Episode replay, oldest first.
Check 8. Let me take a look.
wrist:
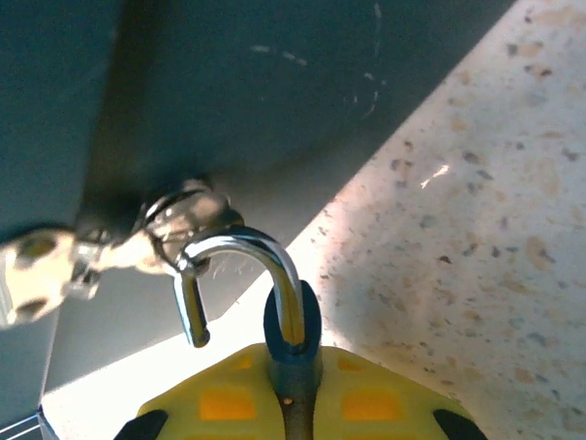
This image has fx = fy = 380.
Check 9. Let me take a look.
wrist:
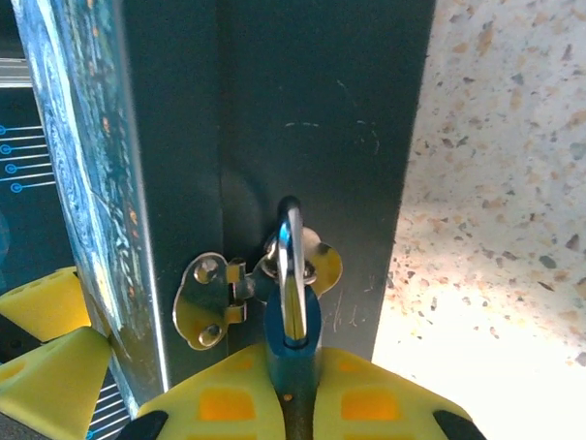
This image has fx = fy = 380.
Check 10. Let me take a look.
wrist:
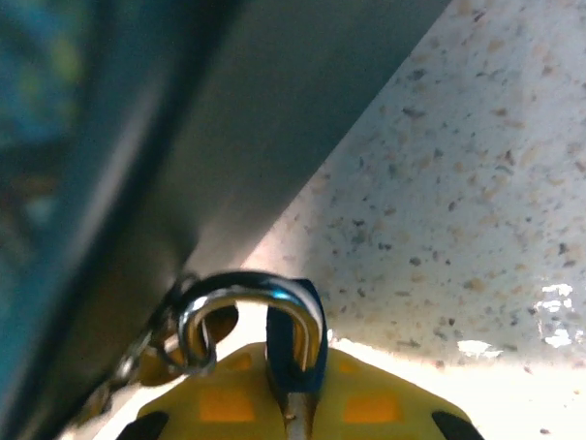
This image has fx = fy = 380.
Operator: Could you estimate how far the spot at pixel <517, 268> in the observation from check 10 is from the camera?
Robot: It's roughly 8.2 centimeters from the lens.
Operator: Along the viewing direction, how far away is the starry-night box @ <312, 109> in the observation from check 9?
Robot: Close to 8.5 centimeters.
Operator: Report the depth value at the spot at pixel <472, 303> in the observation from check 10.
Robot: About 8.7 centimeters from the camera.
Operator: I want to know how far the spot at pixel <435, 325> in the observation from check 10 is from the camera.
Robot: Somewhere near 9.1 centimeters.
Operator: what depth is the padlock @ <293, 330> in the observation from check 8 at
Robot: It's roughly 6.8 centimeters from the lens.
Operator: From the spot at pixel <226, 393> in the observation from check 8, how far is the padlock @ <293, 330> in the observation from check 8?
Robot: It comes to 1.8 centimeters.
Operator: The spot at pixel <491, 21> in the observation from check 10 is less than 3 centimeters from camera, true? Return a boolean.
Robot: false
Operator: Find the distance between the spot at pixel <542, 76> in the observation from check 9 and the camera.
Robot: About 7.7 centimeters from the camera.
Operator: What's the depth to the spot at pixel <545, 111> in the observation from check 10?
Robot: It's about 7.2 centimeters away.
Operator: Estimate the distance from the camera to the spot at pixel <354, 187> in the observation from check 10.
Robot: About 8.8 centimeters from the camera.
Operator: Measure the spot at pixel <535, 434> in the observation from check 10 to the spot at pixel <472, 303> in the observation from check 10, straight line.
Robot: I get 3.8 centimeters.
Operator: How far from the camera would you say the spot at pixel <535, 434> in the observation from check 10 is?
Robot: Close to 9.1 centimeters.
